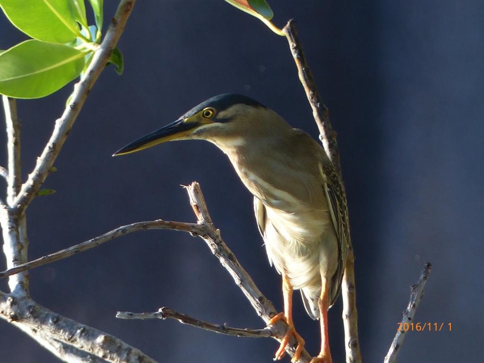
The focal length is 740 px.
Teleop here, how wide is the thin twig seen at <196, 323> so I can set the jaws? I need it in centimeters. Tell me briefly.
Maybe 0.6 cm.
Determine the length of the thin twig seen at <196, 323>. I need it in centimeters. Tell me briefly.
It's about 12.0 cm long.
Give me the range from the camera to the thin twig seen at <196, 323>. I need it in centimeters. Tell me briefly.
Around 57.0 cm.
